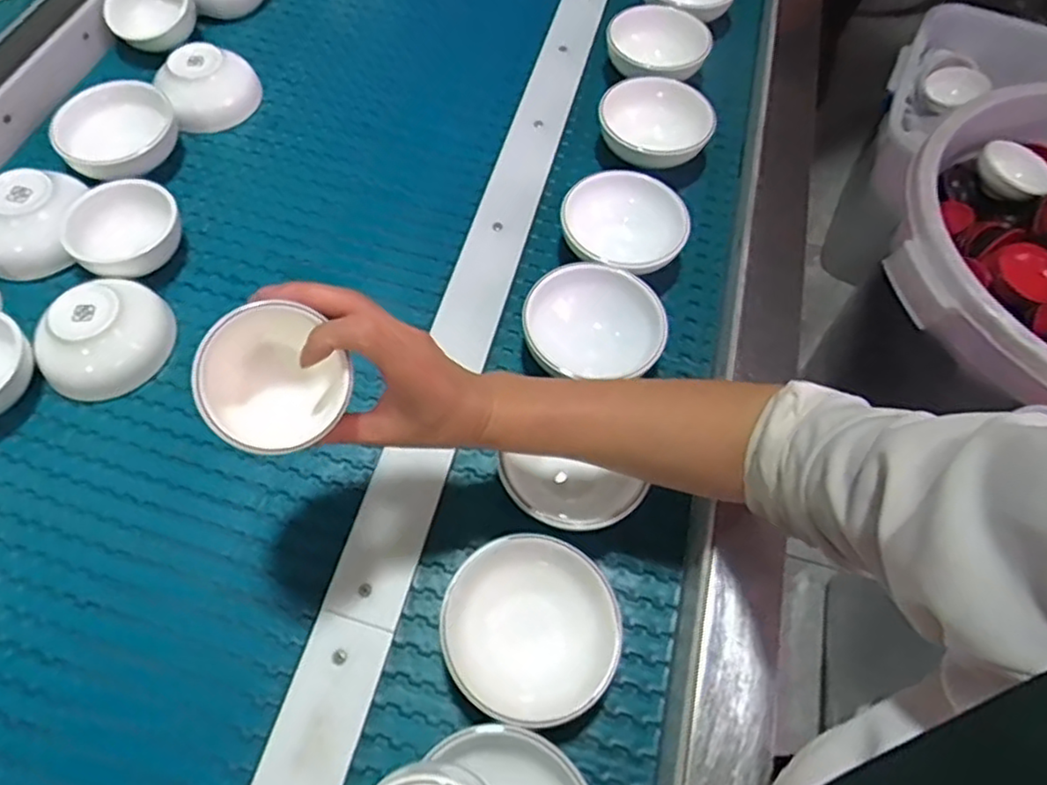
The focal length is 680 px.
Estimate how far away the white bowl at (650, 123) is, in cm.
72.1
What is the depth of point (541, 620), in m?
0.446
